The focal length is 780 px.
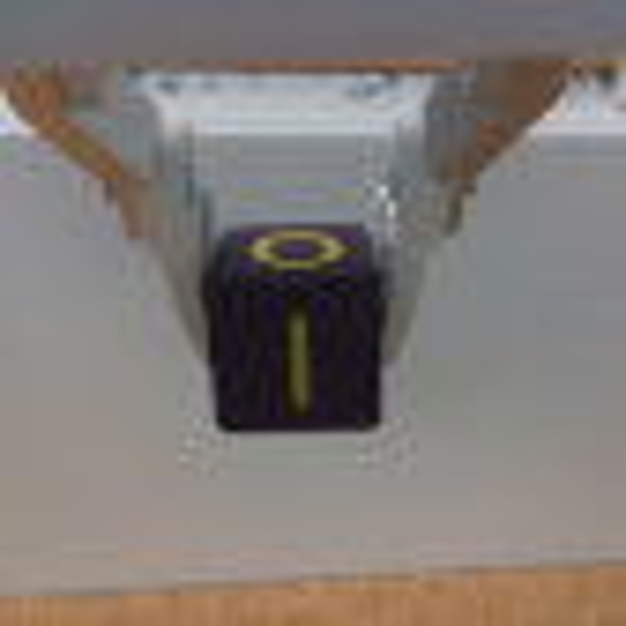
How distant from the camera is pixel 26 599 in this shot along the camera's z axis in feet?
1.28

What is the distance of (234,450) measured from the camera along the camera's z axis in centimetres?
36.9

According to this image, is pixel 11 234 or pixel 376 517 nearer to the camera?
pixel 11 234

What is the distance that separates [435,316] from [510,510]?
0.12 meters

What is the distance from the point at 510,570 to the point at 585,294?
156 mm

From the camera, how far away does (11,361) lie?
0.34m

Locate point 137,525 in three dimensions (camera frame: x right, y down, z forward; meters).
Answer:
(-0.089, 0.103, 0.385)

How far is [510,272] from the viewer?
33.9 cm

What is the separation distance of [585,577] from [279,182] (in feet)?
0.86

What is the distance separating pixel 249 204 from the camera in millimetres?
313

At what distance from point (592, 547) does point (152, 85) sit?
1.044 feet

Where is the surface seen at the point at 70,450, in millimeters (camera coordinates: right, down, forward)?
(-115, 63, 362)

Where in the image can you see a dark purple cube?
[294, 324]

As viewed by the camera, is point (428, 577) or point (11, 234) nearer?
point (11, 234)

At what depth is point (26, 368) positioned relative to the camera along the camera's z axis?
1.120 ft

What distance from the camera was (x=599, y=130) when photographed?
1.044 feet

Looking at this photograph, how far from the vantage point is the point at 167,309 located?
0.33 meters
